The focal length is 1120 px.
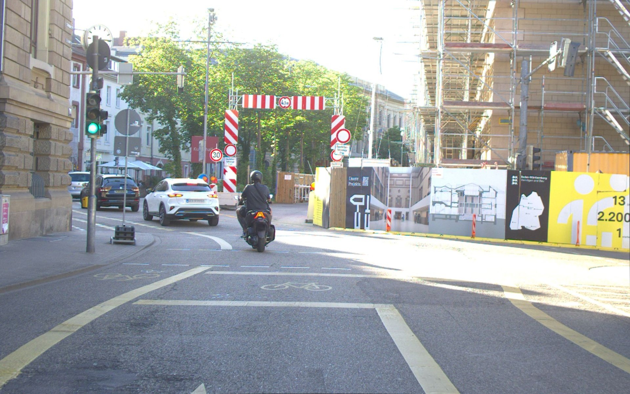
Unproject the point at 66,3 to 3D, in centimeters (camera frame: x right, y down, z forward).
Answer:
(-619, -472, 2822)

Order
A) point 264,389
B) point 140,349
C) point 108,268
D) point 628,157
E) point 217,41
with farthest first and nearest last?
point 217,41 → point 628,157 → point 108,268 → point 140,349 → point 264,389

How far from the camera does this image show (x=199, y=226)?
3631 centimetres

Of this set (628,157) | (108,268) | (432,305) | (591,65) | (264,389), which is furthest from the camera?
(591,65)

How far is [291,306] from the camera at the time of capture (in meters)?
13.8

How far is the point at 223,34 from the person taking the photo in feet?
238

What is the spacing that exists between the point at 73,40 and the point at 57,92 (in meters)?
1.87

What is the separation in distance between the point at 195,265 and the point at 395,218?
46.5 feet

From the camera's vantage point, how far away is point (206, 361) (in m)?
9.57

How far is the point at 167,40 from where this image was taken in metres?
74.4

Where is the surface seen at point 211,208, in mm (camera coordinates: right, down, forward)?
(-3154, 492, 35010)

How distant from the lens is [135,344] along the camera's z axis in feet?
34.7

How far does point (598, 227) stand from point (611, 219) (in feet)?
1.38

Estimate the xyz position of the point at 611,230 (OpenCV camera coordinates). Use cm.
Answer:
(804, 102, 3030)

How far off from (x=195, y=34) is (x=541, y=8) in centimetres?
3718

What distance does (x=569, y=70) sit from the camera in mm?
40505

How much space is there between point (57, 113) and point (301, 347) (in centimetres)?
1792

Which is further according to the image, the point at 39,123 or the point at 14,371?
the point at 39,123

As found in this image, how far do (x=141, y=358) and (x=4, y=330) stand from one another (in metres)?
2.36

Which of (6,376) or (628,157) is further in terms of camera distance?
(628,157)

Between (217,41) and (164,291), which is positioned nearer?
(164,291)

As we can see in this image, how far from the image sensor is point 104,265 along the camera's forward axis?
64.9 feet

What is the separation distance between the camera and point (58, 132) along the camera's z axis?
1093 inches
